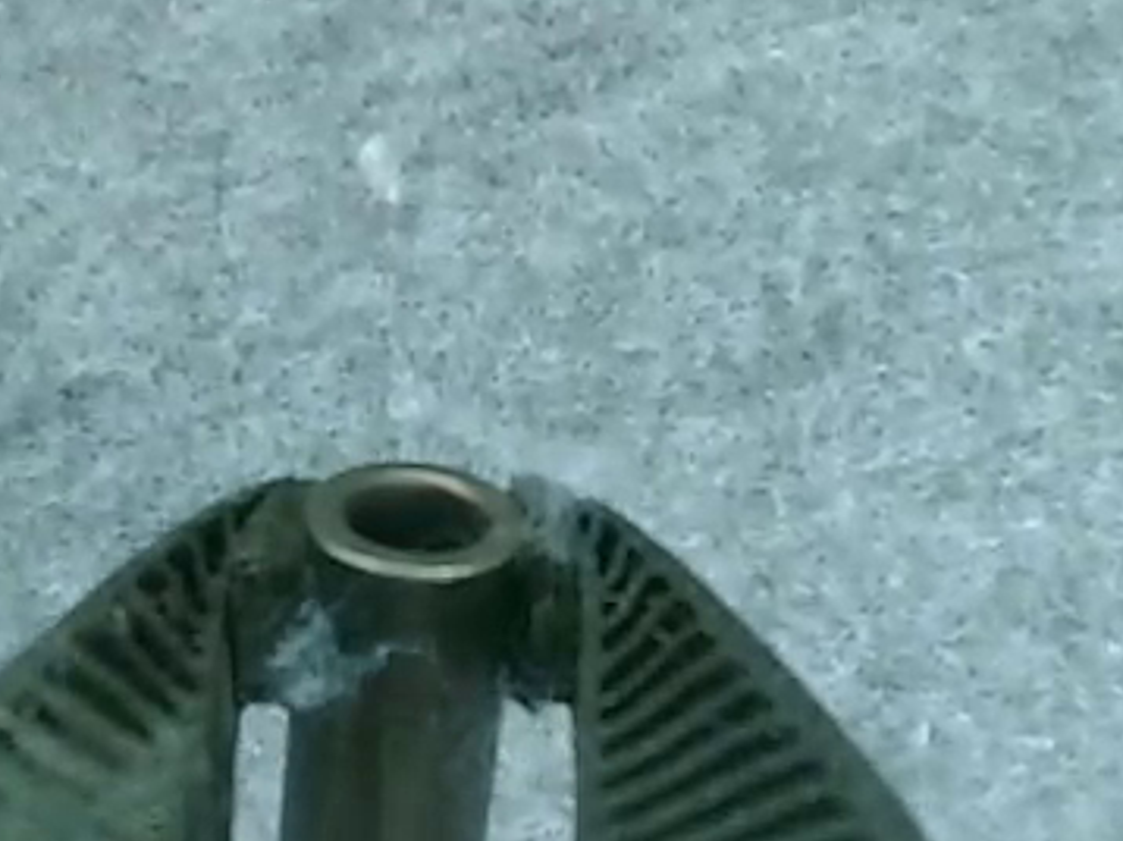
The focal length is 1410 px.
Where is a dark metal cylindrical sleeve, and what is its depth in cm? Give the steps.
Position in the image: (434, 754)
Edge pixels: (320, 690), (498, 703)
Apparent span = √((498 - 320)² + (703 - 690)²) = 178 px
Physical span ≈ 1.5 cm
Distance = focal length · physical span / apparent span = 1410 · 1.5 / 178 = 11.9 cm
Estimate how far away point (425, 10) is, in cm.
18.6
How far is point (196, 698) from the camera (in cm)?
9.7
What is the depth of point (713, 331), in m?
0.176
